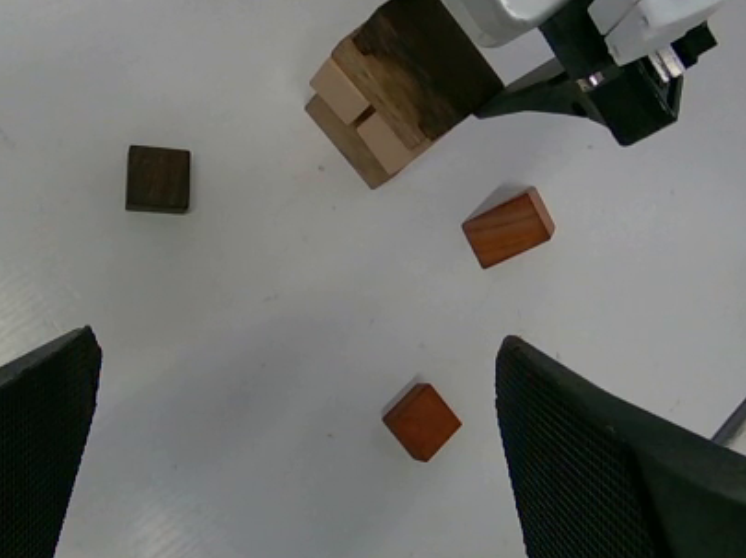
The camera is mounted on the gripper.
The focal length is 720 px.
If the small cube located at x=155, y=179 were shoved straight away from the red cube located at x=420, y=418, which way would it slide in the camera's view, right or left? left
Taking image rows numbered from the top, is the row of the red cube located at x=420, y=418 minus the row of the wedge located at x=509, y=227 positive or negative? positive
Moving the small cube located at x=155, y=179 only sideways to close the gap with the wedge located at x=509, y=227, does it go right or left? right
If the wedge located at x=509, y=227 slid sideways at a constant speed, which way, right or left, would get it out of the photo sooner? right
